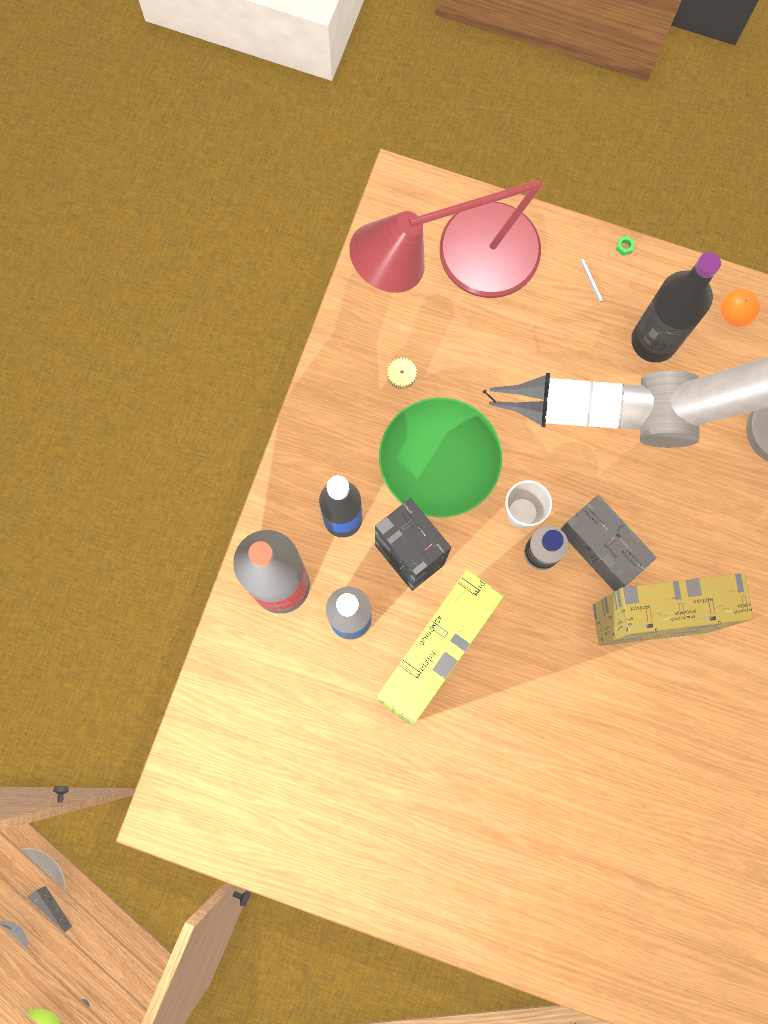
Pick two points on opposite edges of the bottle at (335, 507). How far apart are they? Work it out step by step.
Real span ~ 5.8 cm
Endpoints: (320, 507), (361, 507)
Apparent span = 361 - 320 = 41 px
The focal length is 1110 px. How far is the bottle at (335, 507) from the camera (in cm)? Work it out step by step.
Distance from the camera = focal length * real span / apparent span = 1110 * 5.8 / 41 = 157.0 cm
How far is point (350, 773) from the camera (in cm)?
165.1
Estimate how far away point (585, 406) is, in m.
1.620
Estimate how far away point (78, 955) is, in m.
2.026
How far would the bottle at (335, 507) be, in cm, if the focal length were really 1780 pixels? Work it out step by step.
Distance from the camera = focal length * real span / apparent span = 1780 * 5.8 / 41 = 251.8 cm
